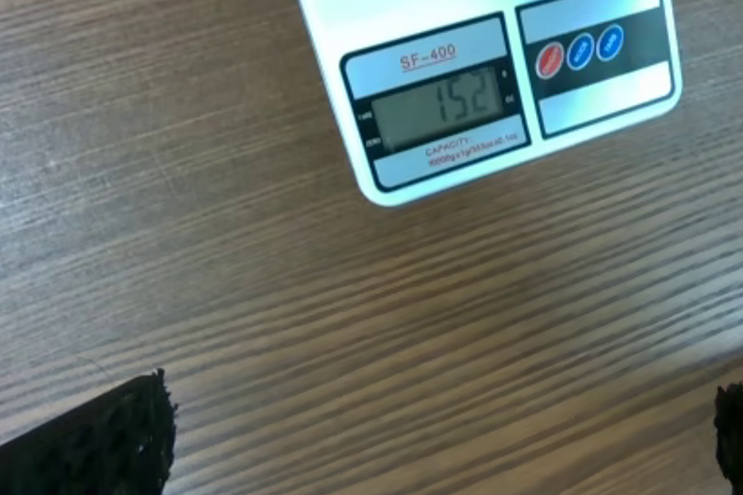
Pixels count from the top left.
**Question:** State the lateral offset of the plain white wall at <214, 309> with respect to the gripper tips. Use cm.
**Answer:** I can't see the plain white wall here.

